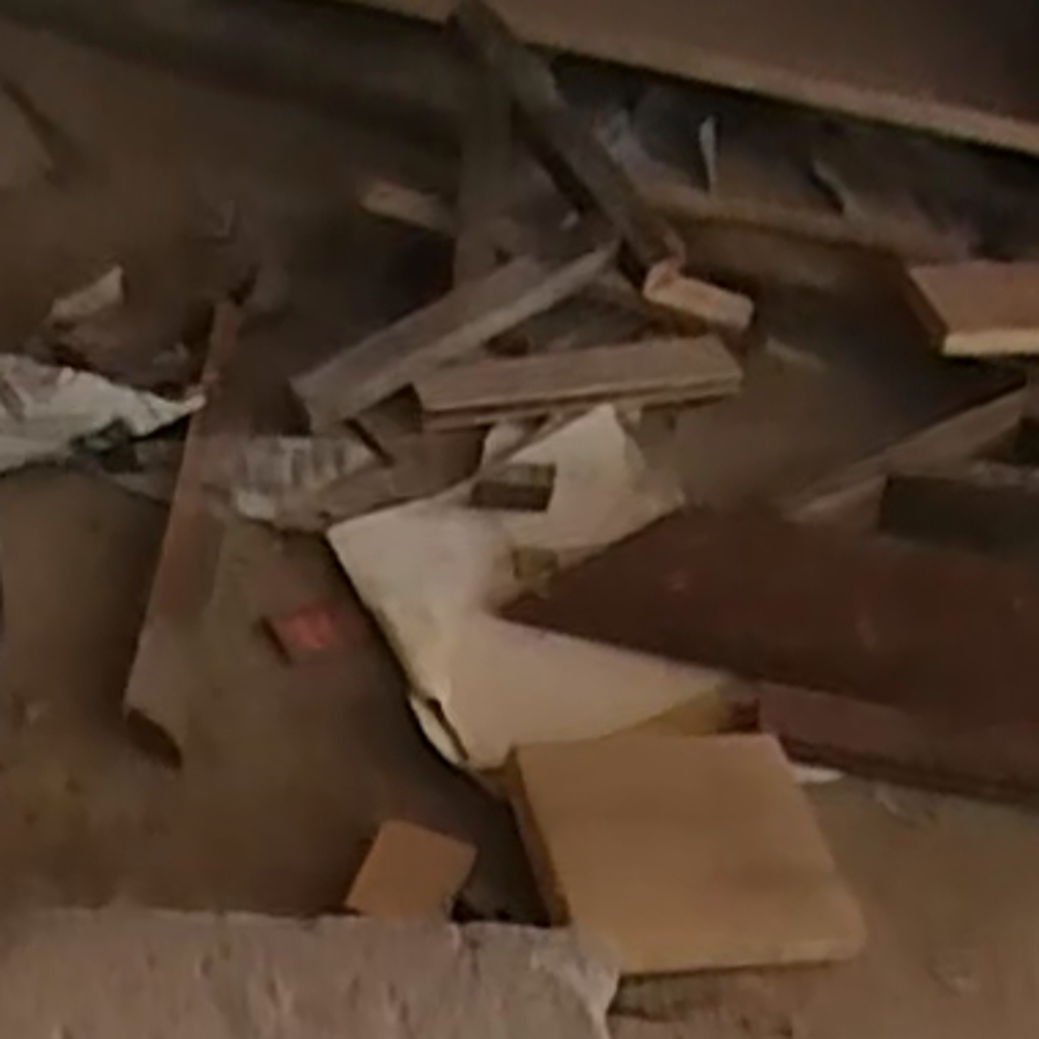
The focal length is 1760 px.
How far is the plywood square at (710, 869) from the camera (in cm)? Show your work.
Endpoints: (516, 752), (860, 948)
Real size ≈ 17.3 cm
Size in pixels = sqrt((860 - 516)^2 + (948 - 752)^2) = 396 px
Distance = focal length * real size / size in pixels = 1760 * 17.3 / 396 = 76.9 cm
